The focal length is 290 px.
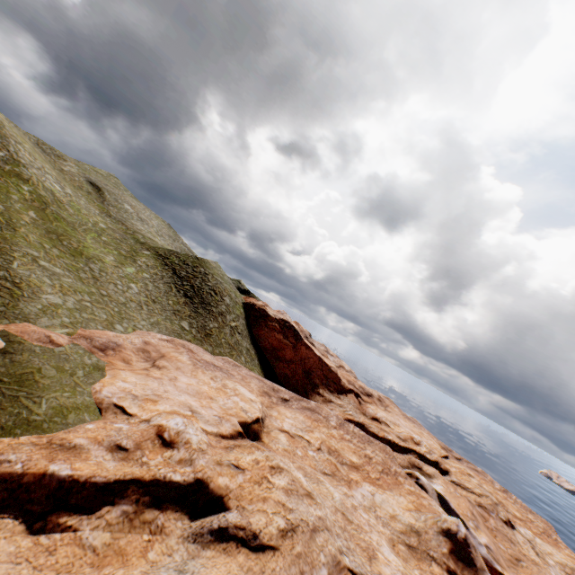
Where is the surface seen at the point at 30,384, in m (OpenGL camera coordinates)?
(-14.63, -5.49, -16.34)

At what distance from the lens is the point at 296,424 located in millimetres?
30609

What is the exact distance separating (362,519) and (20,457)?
858 inches

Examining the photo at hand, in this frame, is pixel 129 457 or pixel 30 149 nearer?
pixel 129 457

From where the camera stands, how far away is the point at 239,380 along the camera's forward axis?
102ft

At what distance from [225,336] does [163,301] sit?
9492mm

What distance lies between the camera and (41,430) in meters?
14.8

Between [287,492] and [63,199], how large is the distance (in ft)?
149

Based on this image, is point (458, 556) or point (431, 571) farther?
point (458, 556)

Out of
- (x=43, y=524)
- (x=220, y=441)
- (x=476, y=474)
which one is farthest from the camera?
(x=476, y=474)

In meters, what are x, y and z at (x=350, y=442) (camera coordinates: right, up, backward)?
(7.07, -17.30, -32.09)

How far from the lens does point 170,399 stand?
21672 millimetres

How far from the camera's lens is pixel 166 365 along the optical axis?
2606cm

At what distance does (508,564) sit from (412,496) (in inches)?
537

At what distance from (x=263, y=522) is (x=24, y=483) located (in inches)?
421

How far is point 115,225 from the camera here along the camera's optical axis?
2004 inches

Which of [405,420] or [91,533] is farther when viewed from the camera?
[405,420]

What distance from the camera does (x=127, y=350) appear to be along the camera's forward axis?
24.2 metres

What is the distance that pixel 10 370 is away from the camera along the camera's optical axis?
16.3 m

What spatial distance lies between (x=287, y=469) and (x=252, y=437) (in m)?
6.22

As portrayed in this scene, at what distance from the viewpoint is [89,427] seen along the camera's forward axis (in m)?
16.1

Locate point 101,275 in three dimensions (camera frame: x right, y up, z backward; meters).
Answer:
(-20.35, 1.32, -31.39)

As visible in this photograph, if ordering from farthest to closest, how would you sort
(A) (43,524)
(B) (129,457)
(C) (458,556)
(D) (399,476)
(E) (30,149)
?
(E) (30,149) → (D) (399,476) → (C) (458,556) → (B) (129,457) → (A) (43,524)
